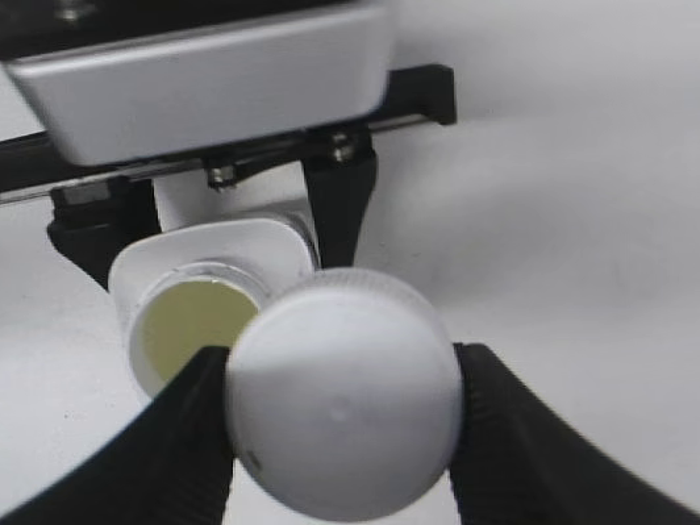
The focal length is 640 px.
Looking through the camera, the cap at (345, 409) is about 4.0 inches away.
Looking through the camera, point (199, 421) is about 3.7 inches away.
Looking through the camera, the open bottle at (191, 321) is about 6.2 inches away.
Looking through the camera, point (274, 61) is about 4.6 inches away.
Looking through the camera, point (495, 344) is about 10.6 inches away.
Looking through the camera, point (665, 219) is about 10.4 inches away.
